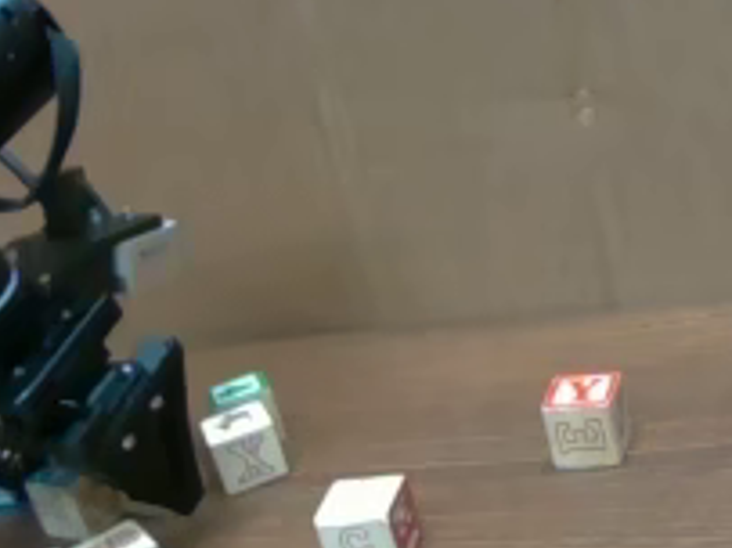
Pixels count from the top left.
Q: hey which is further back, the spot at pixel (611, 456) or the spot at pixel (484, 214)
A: The spot at pixel (484, 214)
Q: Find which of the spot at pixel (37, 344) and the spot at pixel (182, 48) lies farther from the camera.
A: The spot at pixel (182, 48)
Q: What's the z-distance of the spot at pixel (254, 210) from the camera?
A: 0.716 meters
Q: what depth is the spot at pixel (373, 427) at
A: 0.585 meters
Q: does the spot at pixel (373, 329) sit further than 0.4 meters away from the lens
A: Yes
